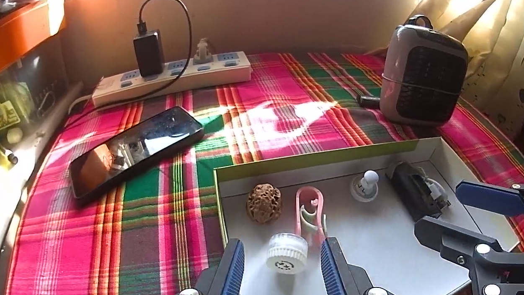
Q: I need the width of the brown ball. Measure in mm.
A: Around 26 mm.
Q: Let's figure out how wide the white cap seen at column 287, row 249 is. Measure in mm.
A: Around 26 mm.
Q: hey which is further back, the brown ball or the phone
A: The phone.
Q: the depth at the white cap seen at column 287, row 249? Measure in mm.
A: Around 160 mm.
